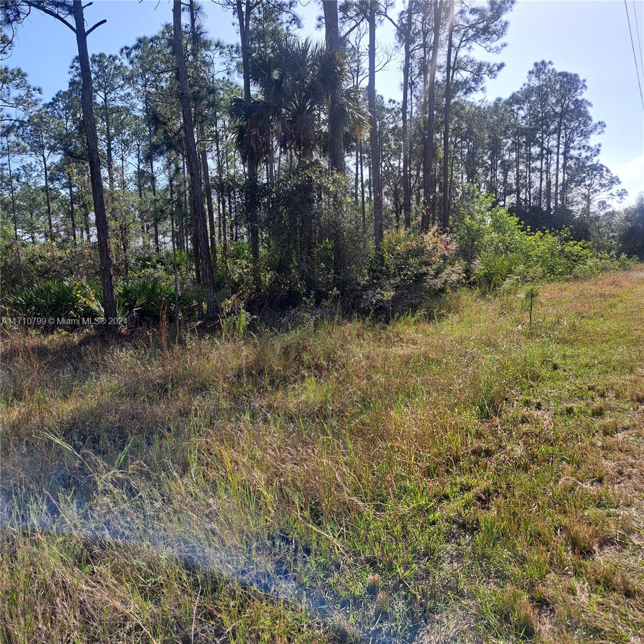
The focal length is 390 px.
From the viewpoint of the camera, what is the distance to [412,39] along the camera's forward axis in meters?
21.2

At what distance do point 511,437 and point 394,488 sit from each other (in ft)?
4.42

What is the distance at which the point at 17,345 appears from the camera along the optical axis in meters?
7.22

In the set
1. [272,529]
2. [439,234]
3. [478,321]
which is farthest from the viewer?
[439,234]

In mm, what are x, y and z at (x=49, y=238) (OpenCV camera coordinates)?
(-11767, -3629, 16984)

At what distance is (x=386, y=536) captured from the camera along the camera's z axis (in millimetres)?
2385

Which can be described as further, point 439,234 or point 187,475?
point 439,234

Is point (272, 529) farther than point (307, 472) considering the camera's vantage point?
No

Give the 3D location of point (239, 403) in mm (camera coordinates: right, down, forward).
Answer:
(-973, 961, 4645)

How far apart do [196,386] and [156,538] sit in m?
2.85

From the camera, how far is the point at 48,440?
3760 millimetres

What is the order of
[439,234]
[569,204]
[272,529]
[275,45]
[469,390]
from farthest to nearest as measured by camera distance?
[569,204] > [439,234] > [275,45] > [469,390] > [272,529]

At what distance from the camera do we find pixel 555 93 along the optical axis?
119ft

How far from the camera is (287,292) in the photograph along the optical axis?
10641 millimetres

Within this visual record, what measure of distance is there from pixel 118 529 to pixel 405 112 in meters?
25.7

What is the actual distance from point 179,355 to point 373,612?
193 inches

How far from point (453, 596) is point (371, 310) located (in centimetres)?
732

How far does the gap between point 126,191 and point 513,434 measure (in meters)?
17.3

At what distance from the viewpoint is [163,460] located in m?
3.29

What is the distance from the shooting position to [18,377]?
559 cm

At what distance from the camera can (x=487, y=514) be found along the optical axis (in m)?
2.52

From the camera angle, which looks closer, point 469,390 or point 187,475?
point 187,475

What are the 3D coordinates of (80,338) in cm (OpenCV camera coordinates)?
(-554, 38, 902)
